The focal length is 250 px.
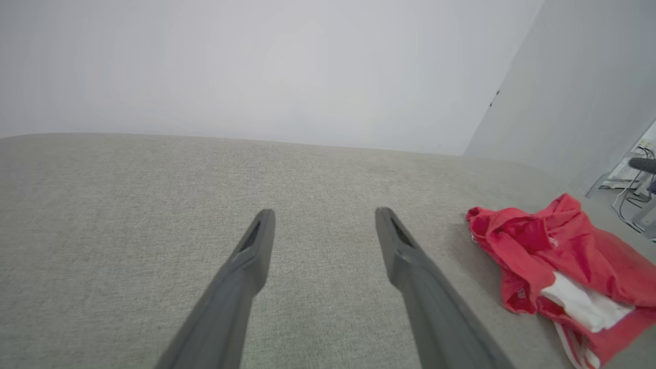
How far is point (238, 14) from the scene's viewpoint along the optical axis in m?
0.436

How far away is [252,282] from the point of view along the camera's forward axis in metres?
0.075

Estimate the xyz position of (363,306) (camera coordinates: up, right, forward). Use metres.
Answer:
(-0.102, 0.030, 0.196)

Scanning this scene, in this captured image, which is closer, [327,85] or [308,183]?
[308,183]

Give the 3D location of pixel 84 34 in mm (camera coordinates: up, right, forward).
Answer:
(235, -397, 395)

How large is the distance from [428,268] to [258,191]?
237mm

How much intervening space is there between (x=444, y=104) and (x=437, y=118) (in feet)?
0.133

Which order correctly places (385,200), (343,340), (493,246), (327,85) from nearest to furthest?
(343,340)
(493,246)
(385,200)
(327,85)

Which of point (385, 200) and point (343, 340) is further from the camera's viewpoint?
point (385, 200)

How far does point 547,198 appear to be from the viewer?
1.406 ft

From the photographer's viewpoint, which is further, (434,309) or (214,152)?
(214,152)

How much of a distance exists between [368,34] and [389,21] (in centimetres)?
4.9

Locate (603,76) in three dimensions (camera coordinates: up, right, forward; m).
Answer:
(0.291, 0.813, 0.687)

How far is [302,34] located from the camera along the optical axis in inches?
19.00

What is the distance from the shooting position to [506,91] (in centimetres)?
70.0

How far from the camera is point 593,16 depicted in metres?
0.607

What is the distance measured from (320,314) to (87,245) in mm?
194

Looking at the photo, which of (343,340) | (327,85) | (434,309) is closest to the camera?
(434,309)

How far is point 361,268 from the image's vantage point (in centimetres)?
22.2

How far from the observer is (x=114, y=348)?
0.147m

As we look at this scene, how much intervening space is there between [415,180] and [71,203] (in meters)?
0.399

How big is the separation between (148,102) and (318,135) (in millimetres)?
353

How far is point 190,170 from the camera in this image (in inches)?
11.90
